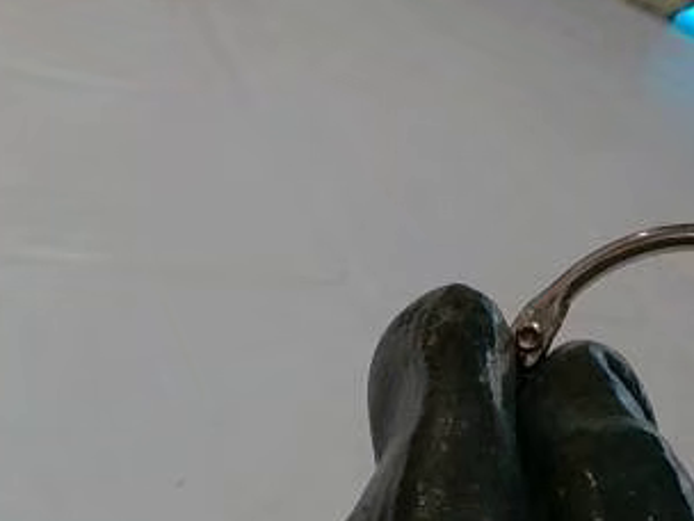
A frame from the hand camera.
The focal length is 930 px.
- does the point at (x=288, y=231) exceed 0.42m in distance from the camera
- no
